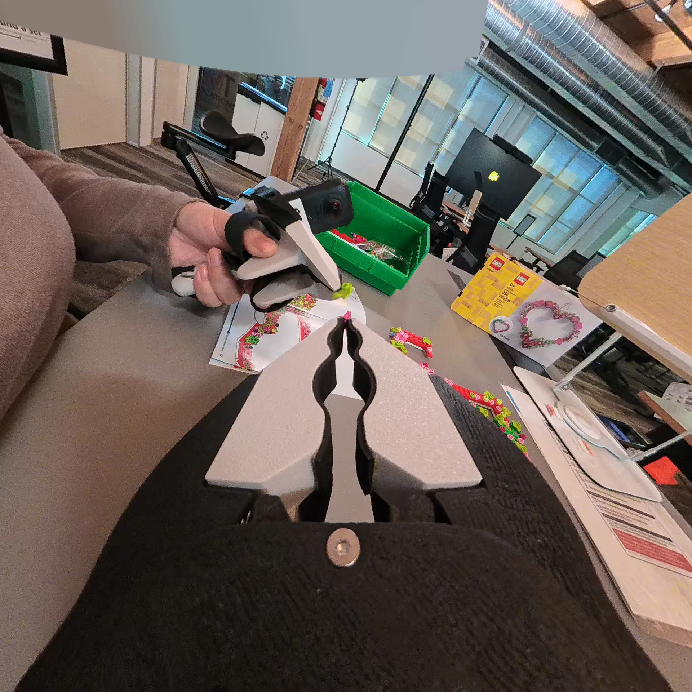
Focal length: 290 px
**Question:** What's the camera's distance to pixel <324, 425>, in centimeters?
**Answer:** around 7.8 centimeters

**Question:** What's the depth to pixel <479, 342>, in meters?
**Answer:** around 0.569 meters

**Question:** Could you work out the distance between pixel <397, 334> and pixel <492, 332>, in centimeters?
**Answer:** around 31.7 centimeters

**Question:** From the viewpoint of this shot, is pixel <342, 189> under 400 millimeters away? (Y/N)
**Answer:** Y

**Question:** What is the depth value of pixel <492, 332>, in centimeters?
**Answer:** around 62.0 centimeters

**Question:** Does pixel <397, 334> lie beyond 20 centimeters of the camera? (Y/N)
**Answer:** Y

